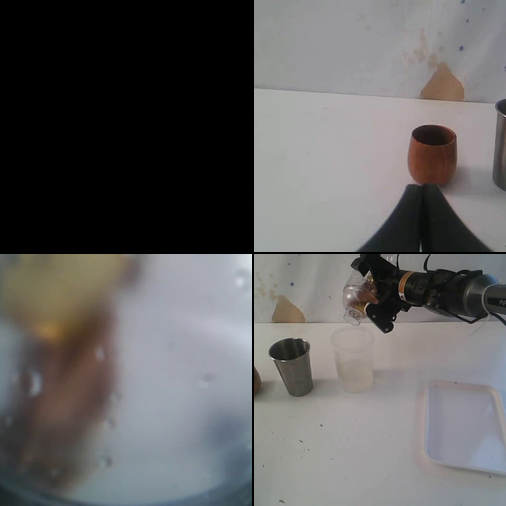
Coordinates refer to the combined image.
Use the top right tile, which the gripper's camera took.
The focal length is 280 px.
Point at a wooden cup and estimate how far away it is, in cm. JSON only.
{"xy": [432, 156], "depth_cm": 37.5}
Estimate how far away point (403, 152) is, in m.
0.496
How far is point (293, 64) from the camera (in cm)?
70.2
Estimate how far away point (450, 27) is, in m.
0.633
